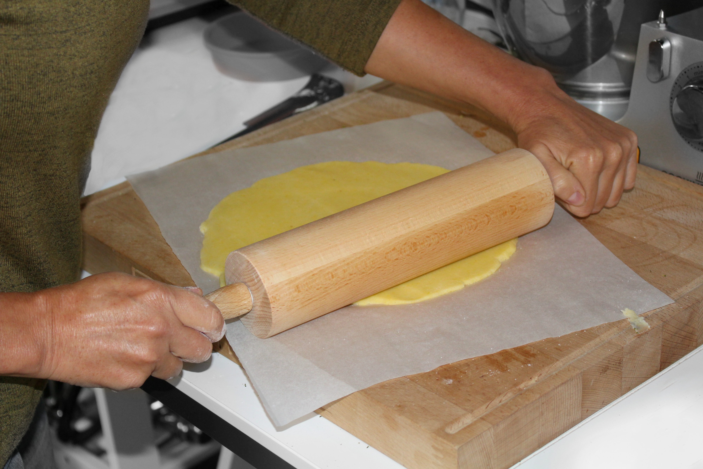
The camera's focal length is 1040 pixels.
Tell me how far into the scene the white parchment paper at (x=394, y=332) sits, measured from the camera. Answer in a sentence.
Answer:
The white parchment paper at (x=394, y=332) is at a depth of 31.3 inches.
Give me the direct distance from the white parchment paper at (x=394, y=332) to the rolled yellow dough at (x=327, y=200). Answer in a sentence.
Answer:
The distance of the white parchment paper at (x=394, y=332) from the rolled yellow dough at (x=327, y=200) is about 7.5 inches.
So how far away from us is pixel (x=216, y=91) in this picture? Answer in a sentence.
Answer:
Looking through the camera, pixel (x=216, y=91) is about 53.2 inches away.
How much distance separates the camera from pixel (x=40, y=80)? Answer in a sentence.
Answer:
The camera depth at pixel (x=40, y=80) is 30.2 inches.
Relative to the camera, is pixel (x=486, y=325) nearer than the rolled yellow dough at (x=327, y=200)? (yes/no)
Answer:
yes
